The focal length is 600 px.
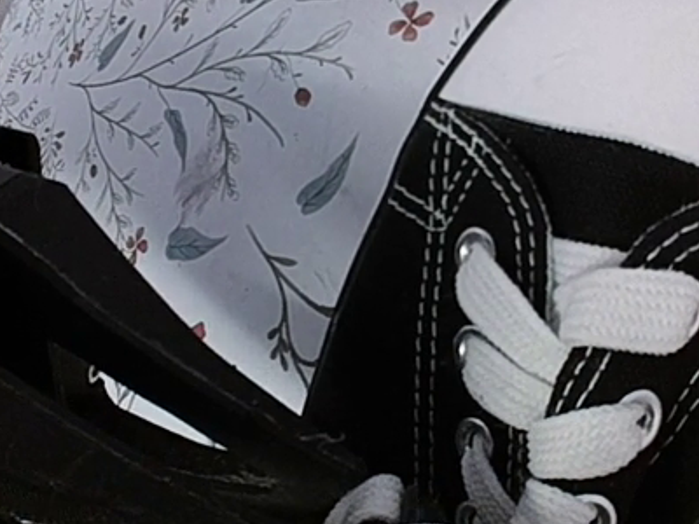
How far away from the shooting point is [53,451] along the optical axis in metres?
0.07

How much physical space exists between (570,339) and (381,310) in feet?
0.14

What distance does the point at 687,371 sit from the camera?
72 mm

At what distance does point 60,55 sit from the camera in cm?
32.8

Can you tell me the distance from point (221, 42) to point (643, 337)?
0.646ft

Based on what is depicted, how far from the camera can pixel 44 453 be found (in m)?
0.07

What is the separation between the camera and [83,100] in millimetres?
286

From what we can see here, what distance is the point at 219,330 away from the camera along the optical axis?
18.4cm

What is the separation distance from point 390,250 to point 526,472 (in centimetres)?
5.0

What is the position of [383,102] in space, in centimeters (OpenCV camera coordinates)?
(0.9, -4.5, 16.4)

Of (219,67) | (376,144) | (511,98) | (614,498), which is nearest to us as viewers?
(614,498)

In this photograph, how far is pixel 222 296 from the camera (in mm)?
186

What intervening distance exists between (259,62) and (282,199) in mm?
57

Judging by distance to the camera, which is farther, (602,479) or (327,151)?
(327,151)

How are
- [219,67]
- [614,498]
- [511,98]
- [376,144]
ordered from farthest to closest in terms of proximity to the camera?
[219,67] > [376,144] > [511,98] > [614,498]

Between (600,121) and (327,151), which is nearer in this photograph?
(600,121)

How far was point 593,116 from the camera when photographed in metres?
0.08

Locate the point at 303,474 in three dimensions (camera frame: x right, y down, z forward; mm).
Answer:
(-7, 33, 89)

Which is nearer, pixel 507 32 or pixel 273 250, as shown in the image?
pixel 507 32

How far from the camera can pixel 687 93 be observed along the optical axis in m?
0.07

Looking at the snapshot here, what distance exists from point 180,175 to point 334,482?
0.15 m

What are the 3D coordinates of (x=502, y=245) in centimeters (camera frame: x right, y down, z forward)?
(2.5, -0.3, 9.4)

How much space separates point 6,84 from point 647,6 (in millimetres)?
446
